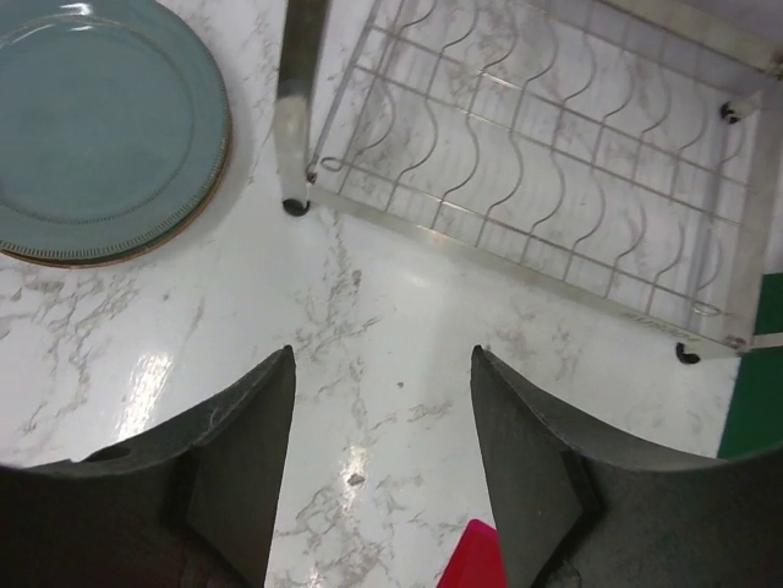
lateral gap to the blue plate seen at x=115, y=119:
21.7cm to the left
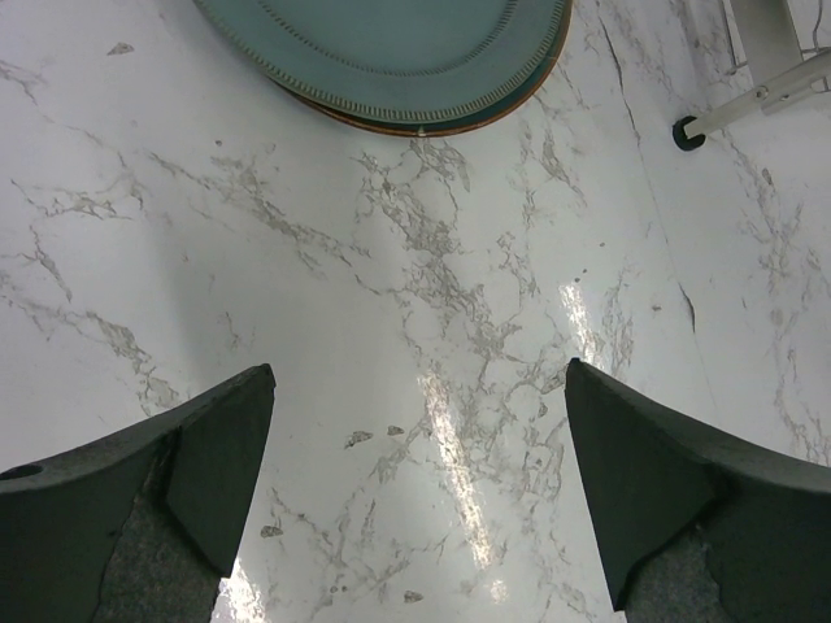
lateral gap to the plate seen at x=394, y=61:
1.3cm to the left
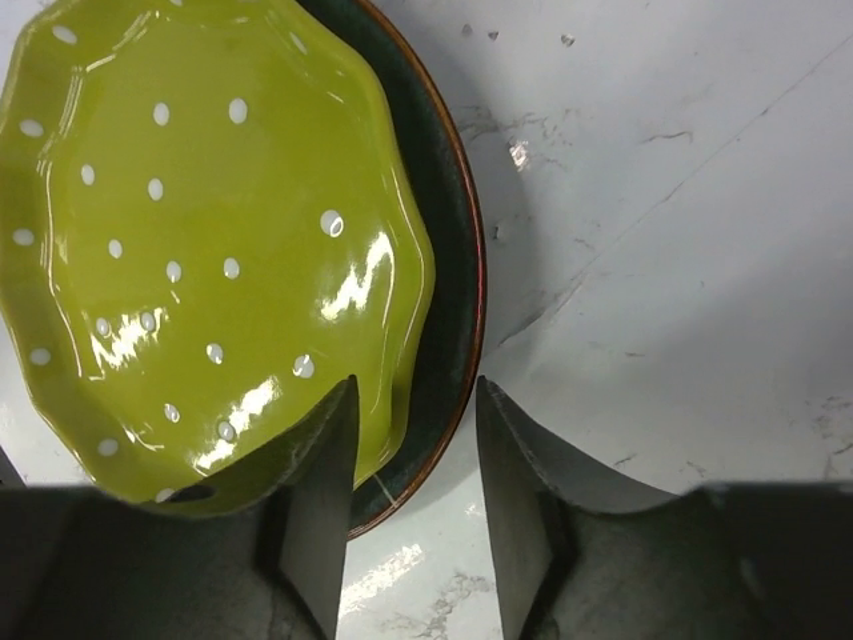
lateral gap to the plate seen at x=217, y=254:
7.0cm to the left
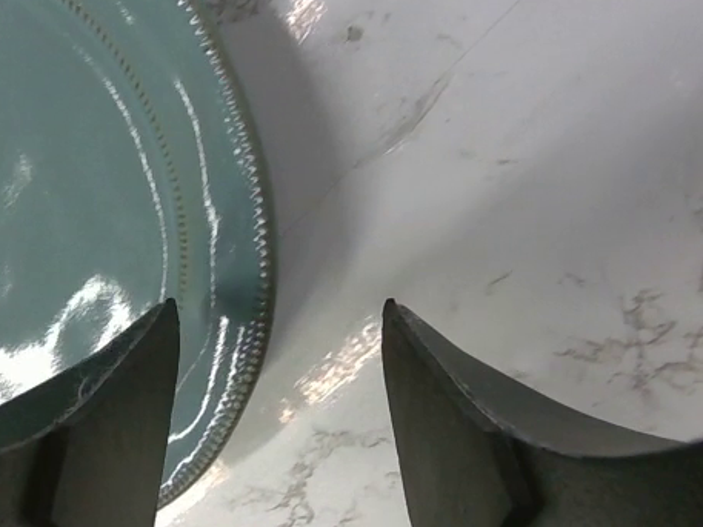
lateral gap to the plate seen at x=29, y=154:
7.8cm to the left
